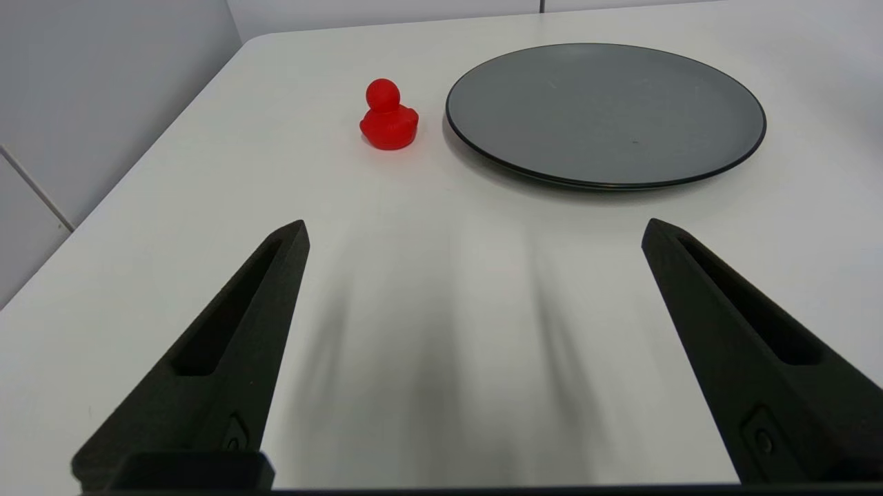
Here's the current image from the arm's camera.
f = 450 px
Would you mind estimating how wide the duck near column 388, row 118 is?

Measured across, the duck near column 388, row 118 comes to 0.039 m.

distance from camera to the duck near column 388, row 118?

The duck near column 388, row 118 sits 0.334 m from the camera.

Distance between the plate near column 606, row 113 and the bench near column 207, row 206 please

The actual distance between the plate near column 606, row 113 and the bench near column 207, row 206 is close to 0.305 m.

